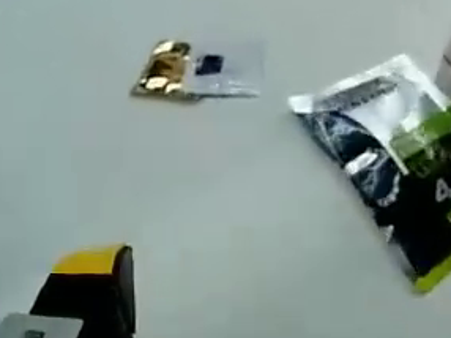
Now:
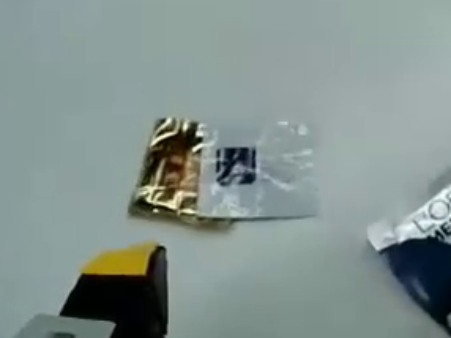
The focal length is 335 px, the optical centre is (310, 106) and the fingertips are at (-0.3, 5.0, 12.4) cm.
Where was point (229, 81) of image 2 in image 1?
[210, 21]
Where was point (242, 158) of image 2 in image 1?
[214, 61]
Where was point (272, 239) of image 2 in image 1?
[228, 108]
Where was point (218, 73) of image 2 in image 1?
[203, 16]
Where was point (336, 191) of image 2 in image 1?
[276, 83]
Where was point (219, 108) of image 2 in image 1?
[202, 34]
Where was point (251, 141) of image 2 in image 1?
[221, 52]
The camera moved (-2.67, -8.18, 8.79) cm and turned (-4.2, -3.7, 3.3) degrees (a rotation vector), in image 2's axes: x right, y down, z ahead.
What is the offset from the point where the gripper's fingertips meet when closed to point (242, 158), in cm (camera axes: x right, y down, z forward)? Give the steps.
In image 1: (214, 61)
Lens distortion: small
With the camera's turn undone = (214, 61) rotated by (4.2, 3.7, -3.3) degrees = (233, 42)
Disparity in y = 42 - 158 = -116 px
Pixels from centre = 42 - 106 = -64 px
Depth = (focal length · move down - pixels from centre · move ahead) / disparity = (335 · (-8.18) - (-64) · 8.79) / (-116) = (-2740.3 - (-562.56)) / (-116) = -2177.74 / (-116) = 18.8 cm
Right of the camera = (x - centre x) · depth / focal length = (242 - 310) · 18.8 / 335 = -3.8 cm
Down from the camera = (y - centre y) · depth / focal length = (158 - 106) · 18.8 / 335 = 2.9 cm
Offset = (right, down, depth) - fingertips = (-3.8, 2.9, 18.8) - (-0.3, 5.0, 12.4) = (-3.5, -2.1, 6.4) cm
Between the fingers? no
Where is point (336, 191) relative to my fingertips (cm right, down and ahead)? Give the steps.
In image 1: (276, 83)
Lens distortion: small
With the camera's turn undone = (276, 83) rotated by (4.2, 3.7, -3.3) degrees = (296, 60)
Disparity in y = 60 - 191 = -131 px
Pixels from centre = 60 - 106 = -46 px
Depth = (focal length · move down - pixels from centre · move ahead) / disparity = (335 · (-8.18) - (-46) · 8.79) / (-131) = (-2740.3 - (-404.34)) / (-131) = -2335.96 / (-131) = 17.8 cm
Right of the camera ≈ 1.4 cm
Down from the camera ≈ 4.7 cm
Offset = (right, down, depth) - fingertips = (1.4, 4.7, 17.8) - (-0.3, 5.0, 12.4) = (1.7, -0.3, 5.4) cm
Between the fingers? no
